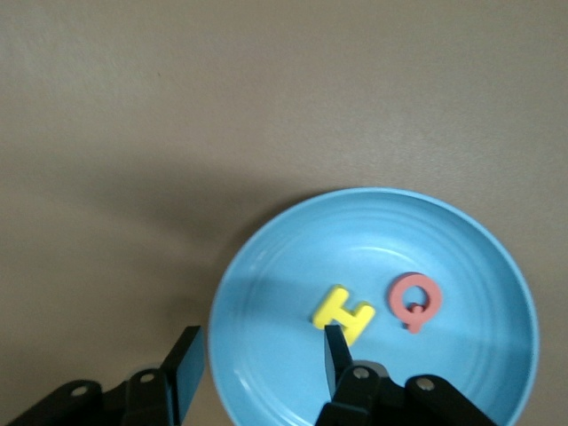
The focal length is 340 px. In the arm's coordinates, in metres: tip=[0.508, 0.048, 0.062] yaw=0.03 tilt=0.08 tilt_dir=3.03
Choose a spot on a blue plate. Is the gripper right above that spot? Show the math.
Blue plate: at (356, 239)
Where the gripper would land: (276, 295)
Gap right in the picture ≈ 0.052 m
Gap up in the picture ≈ 0.037 m
Picture right, in the arm's axes = (cos(yaw), sin(yaw)) = (cos(0.03), sin(0.03)) = (1.000, 0.030)
Picture up, in the arm's axes = (-sin(yaw), cos(yaw)) = (-0.030, 1.000)
Move = gap right · picture right + gap up · picture up = 0.052 · (1.000, 0.030) + 0.037 · (-0.030, 1.000) = (0.051, 0.039) m
Target = tip + move = (0.508, 0.048) + (0.051, 0.039) = (0.559, 0.087) m
Distance to move = √(0.051² + 0.039²) = 0.064 m
Lined up (within 0.02 m)? 0.064 ≥ 0.02, so no
